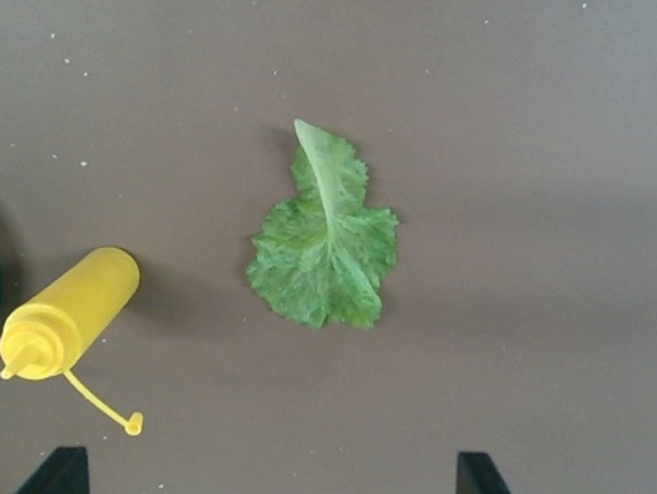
For the log: distance between the spot at (559, 221) and the spot at (292, 55)?
[a] 74.3 centimeters
[b] 24.7 centimeters
[c] 42.8 centimeters
[d] 14.3 centimeters
[b]
Please estimate how far the spot at (264, 4) lies from the spot at (316, 166).
[a] 12.4 centimeters
[b] 3.1 centimeters
[c] 6.2 centimeters
[a]
What's the straight distance from the spot at (298, 430) over to the spot at (298, 478)?
[a] 5.0 centimeters
[b] 10.9 centimeters
[a]
Please report the distance between the lens and the spot at (316, 166).
[a] 45.6 centimeters
[b] 14.0 centimeters
[c] 7.8 centimeters
[d] 25.3 centimeters
[a]
From where this photo was taken, how far away is the spot at (292, 55)?
[a] 14.5 centimeters
[b] 46.3 centimeters
[c] 82.6 centimeters
[d] 25.9 centimeters
[b]
